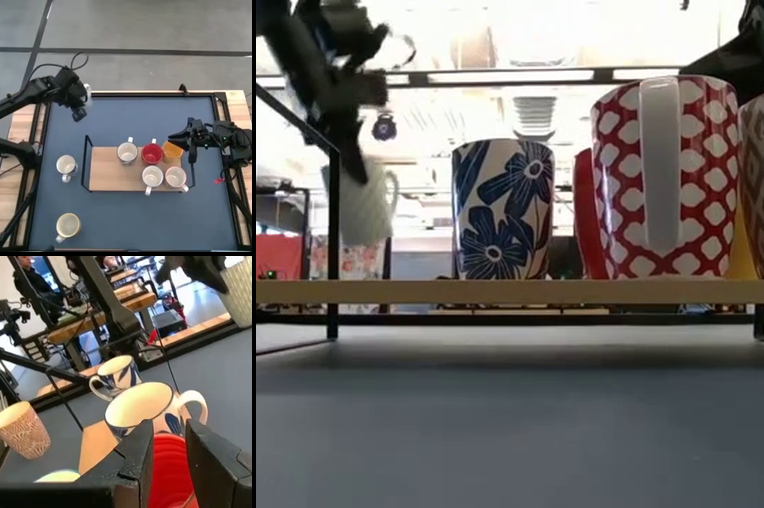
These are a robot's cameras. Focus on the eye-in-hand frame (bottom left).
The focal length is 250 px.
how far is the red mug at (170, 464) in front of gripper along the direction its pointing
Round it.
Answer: 4 inches along the approach axis.
